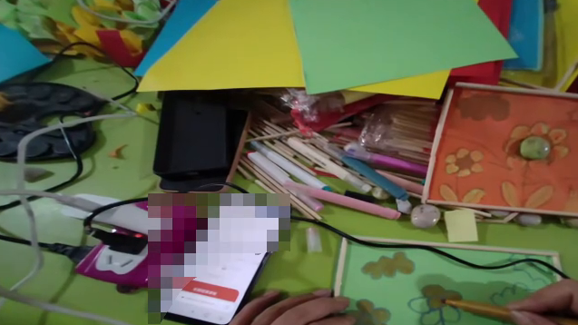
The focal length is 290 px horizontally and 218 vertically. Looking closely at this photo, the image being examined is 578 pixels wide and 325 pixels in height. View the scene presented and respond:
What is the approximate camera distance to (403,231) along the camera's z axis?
0.820 feet

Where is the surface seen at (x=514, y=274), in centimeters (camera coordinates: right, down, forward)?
(20.0, 12.9, 20.1)

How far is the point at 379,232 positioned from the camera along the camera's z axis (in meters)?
0.254

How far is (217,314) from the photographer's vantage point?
224mm

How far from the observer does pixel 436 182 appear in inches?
10.30

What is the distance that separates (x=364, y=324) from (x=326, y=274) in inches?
2.47

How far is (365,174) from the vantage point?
0.958 feet

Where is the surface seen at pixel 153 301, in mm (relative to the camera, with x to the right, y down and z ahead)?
(-108, 147, 230)

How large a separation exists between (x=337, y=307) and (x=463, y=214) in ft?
0.531

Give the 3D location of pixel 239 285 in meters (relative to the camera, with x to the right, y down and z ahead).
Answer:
(-0.044, 0.140, 0.238)

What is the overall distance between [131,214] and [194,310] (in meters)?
0.115

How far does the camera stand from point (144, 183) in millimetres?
352

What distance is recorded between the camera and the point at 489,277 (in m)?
0.202

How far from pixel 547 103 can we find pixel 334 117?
0.664 ft

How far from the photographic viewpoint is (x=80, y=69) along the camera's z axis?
52.6 centimetres

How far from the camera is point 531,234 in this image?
8.86 inches
